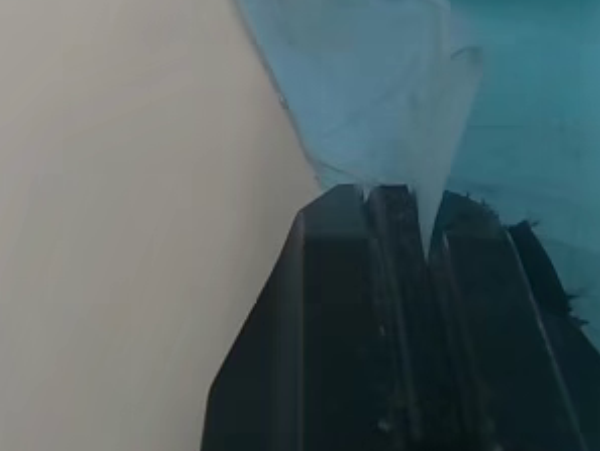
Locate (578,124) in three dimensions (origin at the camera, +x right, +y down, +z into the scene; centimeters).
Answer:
(3.7, -1.3, 10.4)

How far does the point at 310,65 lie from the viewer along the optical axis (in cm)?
10.9

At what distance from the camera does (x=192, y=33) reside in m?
0.126

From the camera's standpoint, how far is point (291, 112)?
0.369 ft

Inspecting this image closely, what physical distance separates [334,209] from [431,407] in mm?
24

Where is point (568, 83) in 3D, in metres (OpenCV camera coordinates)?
(0.036, -0.019, 0.105)

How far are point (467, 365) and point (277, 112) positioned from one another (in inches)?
2.50

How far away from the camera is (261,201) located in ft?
0.374

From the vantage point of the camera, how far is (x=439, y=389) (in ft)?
0.206

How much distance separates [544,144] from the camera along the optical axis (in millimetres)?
105

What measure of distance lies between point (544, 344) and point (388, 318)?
0.013 m

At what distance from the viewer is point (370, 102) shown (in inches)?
4.02

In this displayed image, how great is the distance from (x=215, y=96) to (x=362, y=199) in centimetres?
4.8

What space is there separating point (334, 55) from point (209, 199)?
0.028 m

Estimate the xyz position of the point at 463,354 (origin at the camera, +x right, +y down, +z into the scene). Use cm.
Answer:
(1.3, 1.0, 6.3)

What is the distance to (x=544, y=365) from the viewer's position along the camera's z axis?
6.3cm

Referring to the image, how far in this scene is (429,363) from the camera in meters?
0.064
